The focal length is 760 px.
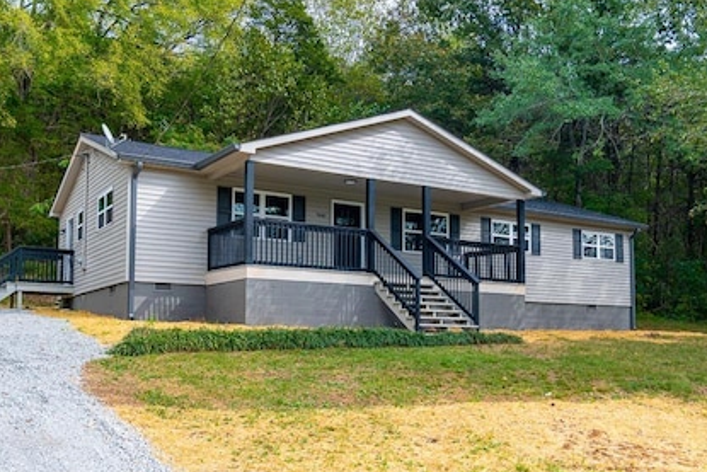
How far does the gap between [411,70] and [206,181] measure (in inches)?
733

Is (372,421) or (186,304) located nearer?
(372,421)

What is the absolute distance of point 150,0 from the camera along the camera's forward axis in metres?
29.8

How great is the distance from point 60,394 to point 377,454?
3666mm

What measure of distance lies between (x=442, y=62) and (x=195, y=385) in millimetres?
24812

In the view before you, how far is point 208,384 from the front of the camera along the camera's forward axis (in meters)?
9.02

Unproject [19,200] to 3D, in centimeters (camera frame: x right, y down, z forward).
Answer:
(-1169, -124, 2717)

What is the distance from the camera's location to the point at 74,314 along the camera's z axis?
16.6 m

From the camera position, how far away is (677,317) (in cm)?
2716

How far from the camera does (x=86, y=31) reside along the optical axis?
2834 cm

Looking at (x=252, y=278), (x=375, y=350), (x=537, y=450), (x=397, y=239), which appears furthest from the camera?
(x=397, y=239)

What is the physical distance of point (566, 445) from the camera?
663 cm

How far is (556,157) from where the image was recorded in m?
31.0

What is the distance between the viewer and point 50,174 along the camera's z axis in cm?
2847

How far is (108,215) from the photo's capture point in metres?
17.4

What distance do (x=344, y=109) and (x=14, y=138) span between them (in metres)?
13.1

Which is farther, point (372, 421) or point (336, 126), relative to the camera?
point (336, 126)

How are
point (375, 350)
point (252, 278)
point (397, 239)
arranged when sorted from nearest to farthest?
point (375, 350), point (252, 278), point (397, 239)

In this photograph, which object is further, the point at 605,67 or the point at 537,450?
the point at 605,67

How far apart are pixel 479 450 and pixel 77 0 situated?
25.8 meters

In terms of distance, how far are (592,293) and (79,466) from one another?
1803cm

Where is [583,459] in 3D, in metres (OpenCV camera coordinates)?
(1.92, 1.87, 6.23)

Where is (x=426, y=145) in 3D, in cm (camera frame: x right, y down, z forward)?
(170, -207, 1754)
